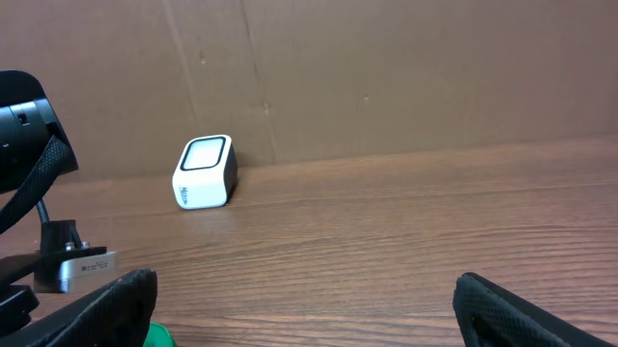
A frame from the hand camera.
Can you tell how far the surface at (587, 260) is from the camera, in centimetres? Reply in plain English. I'd estimate 31.3 cm.
is the surface at (554, 246) closer than 20 cm to the camera No
Work out how far the surface at (183, 93) is from the camera's viewpoint. Use centimetres. Reply in plain English. Maybe 61.8 cm.
How far off is the surface at (532, 329) from whoever took this picture, in centimetres? Reply in plain English. Roughly 6.3 cm.
Can you measure the surface at (575, 278) to the surface at (554, 246), in centimetres? Reply in plain English. Close to 4.7 cm.
Estimate depth: the surface at (374, 310). Use centimetres. Reply in plain English. 29.9 cm from the camera.
Depth estimate for the surface at (400, 299), please. Use centimetres. Reply in plain English. Estimated at 30.5 cm.
Checking: how far is the surface at (575, 278) from my camera right now, in centimetres? Reply in plain English. It's roughly 29.7 cm from the lens.
